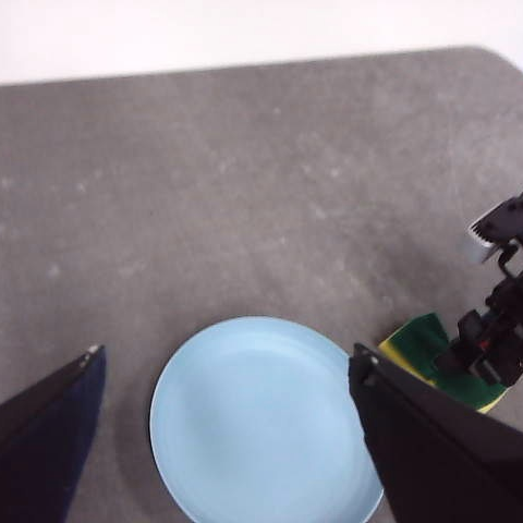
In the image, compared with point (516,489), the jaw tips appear higher.
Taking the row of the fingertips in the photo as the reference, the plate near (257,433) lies below it.
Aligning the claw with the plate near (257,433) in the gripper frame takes 0.9 inches right and 8.5 inches down.
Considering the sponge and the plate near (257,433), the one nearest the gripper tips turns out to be the plate.
